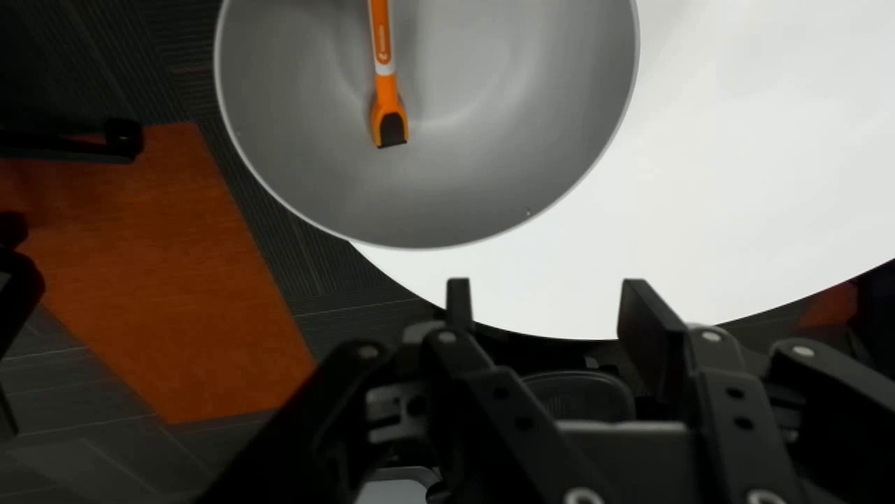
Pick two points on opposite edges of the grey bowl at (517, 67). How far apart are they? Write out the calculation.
Physical span ≈ 18.8 cm
Edge pixels: (226, 124), (618, 124)
Apparent span = 618 - 226 = 392 px
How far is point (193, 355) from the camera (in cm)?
164.8
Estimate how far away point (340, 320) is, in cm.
162.6
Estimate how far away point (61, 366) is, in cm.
160.1
